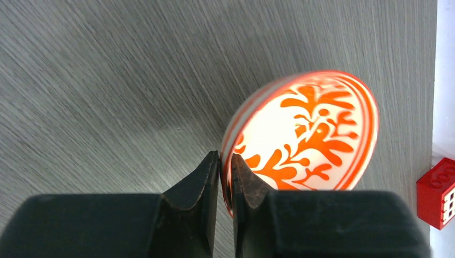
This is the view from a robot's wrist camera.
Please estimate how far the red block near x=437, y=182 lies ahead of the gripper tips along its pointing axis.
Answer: 8 cm
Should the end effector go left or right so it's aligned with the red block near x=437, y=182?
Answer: right
